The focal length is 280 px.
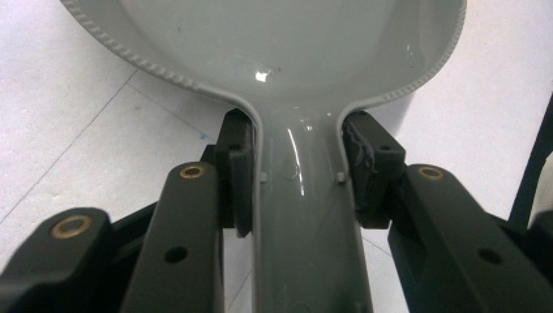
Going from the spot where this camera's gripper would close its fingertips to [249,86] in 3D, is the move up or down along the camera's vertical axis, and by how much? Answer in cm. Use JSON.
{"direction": "up", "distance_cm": 2.6}

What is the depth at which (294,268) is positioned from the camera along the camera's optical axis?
82 mm

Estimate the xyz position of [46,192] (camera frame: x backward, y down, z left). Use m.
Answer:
(-0.113, 0.014, 0.093)

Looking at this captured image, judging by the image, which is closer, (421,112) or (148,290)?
(148,290)

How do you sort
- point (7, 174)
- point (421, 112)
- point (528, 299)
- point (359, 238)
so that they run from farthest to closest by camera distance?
point (421, 112) → point (7, 174) → point (359, 238) → point (528, 299)

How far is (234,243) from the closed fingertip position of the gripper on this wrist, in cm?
5.0

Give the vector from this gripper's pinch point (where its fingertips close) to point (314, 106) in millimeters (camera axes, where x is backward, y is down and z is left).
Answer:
(0, -15, -10)

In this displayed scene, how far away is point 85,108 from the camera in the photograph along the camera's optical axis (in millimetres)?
122

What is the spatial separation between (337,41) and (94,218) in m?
0.125

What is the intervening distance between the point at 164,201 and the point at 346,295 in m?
0.054

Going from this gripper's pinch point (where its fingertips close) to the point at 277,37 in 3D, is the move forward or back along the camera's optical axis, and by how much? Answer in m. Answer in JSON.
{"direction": "forward", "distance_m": 0.024}

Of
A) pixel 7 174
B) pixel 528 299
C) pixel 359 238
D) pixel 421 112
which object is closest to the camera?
pixel 528 299

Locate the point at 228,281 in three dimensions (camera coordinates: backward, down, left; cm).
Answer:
(-11.8, 5.2, 2.0)

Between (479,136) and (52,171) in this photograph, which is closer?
(52,171)

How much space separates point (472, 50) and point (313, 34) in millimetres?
106

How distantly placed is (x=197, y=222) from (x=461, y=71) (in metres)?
0.175

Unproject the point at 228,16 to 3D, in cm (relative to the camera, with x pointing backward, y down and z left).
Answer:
(-12.7, -6.3, 2.2)

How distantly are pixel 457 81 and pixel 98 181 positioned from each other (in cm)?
19.2

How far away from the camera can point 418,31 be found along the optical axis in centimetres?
13.4

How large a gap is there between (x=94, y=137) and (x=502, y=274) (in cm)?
14.1

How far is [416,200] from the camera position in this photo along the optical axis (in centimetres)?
6.9

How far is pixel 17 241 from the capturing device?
108mm

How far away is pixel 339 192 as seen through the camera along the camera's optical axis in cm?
9.1

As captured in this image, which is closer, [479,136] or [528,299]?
[528,299]

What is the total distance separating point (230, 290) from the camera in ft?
0.387

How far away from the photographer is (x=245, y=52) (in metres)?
0.126

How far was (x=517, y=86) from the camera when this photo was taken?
17.1 centimetres
